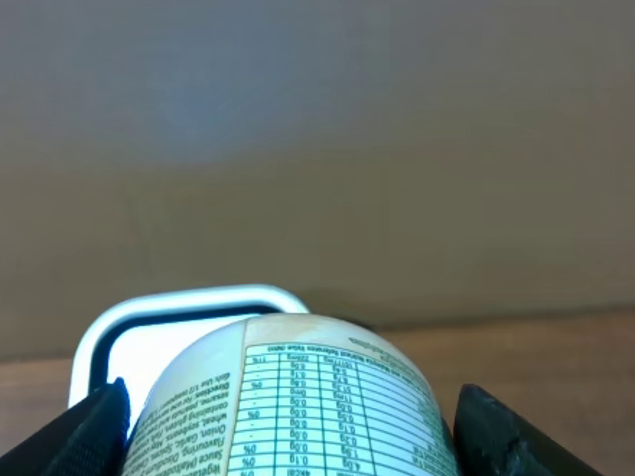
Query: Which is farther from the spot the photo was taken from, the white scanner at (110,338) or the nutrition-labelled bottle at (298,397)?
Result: the white scanner
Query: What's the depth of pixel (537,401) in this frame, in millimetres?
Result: roughly 252 millimetres
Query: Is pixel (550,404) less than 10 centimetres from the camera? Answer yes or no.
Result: no
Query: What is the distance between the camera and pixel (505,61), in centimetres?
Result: roughly 18.9 centimetres
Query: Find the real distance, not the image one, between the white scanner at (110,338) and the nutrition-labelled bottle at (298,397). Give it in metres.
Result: roughly 0.136 metres
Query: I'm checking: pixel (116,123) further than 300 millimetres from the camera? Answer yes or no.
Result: no
